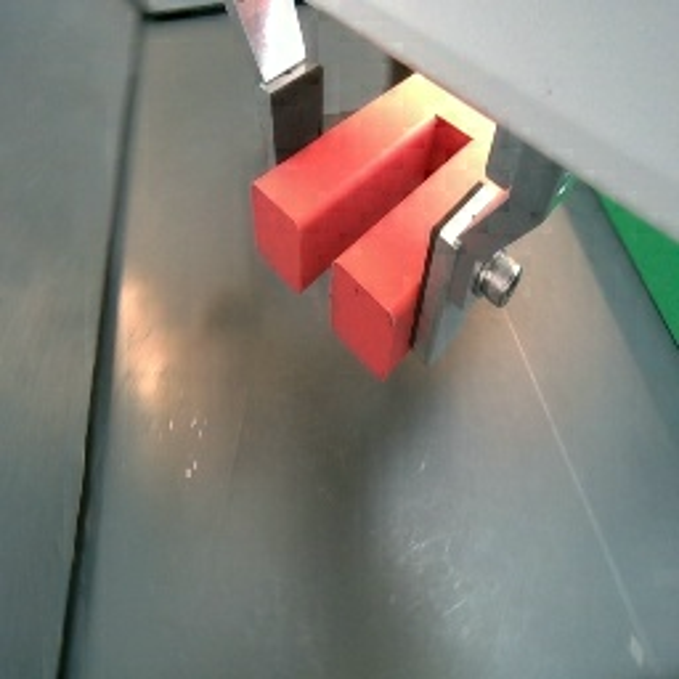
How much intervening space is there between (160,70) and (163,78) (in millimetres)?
11

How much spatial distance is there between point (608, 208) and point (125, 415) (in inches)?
13.41

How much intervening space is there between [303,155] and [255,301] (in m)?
0.126

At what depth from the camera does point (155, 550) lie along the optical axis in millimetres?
201

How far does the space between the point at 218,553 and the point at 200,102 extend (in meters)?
0.300

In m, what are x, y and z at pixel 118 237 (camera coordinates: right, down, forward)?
(-0.153, -0.057, 0.297)

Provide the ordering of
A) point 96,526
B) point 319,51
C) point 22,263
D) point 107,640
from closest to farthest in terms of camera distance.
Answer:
point 107,640
point 96,526
point 22,263
point 319,51

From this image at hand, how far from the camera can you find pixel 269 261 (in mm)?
157

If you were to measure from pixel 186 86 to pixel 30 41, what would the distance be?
0.118 m

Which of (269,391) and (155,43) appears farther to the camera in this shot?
(155,43)

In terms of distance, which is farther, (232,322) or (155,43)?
(155,43)

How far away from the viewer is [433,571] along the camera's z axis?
196mm

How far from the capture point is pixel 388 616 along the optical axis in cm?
18.8

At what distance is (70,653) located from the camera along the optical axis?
0.182m

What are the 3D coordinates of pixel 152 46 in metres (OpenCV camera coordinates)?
(-0.180, -0.223, 0.414)

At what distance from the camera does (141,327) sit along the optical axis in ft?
0.855

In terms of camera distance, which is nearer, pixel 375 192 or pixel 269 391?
pixel 375 192

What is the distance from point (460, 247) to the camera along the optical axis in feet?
0.351

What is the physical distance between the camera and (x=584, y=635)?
0.602 feet

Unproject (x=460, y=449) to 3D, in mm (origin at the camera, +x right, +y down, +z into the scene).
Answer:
(69, 43, 223)

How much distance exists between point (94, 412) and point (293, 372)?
0.114 meters

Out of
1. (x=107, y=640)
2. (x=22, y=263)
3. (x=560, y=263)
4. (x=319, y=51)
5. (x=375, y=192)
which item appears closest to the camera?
(x=375, y=192)

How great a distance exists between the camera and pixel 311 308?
266 mm
